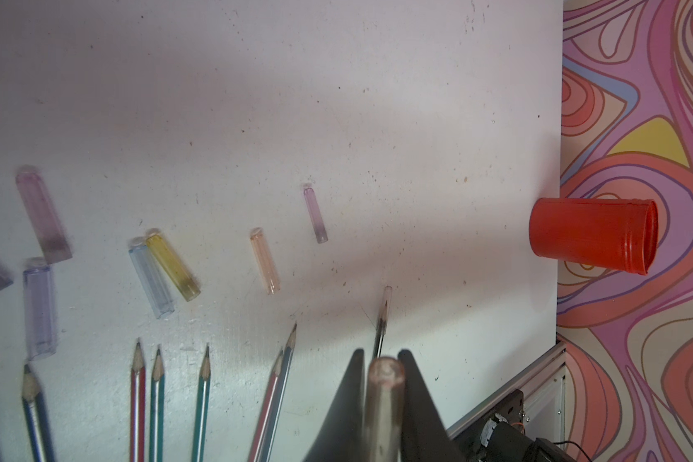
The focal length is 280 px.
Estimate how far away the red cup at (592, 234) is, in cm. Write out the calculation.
True size ≈ 9.8 cm
Edges: (592, 265), (594, 199)
Size in pixels = sqrt((594 - 592)^2 + (265 - 199)^2) = 66 px
Distance = focal length * true size / size in pixels = 280 * 9.8 / 66 = 41.6 cm
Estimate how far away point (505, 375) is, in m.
0.47
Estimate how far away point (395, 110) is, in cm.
30.7
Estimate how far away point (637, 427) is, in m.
0.52
